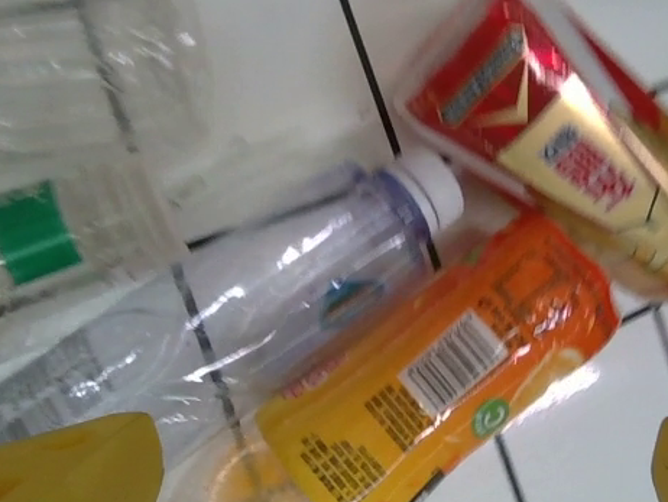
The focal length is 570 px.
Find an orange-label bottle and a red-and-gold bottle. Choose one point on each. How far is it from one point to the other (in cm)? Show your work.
Orange-label bottle: at (440, 389), depth ≈ 18.3 cm
Red-and-gold bottle: at (592, 167), depth ≈ 19.9 cm
Gap in the image plane ≈ 9.1 cm
Depth gap = 19.9 - 18.3 = 1.6 cm
Straight-line distance = √(gap in the image plane² + depth gap²) = √(9.1² + 1.6²) = 9.2 cm
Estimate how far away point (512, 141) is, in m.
0.20
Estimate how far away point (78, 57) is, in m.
0.21
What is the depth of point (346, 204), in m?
0.24
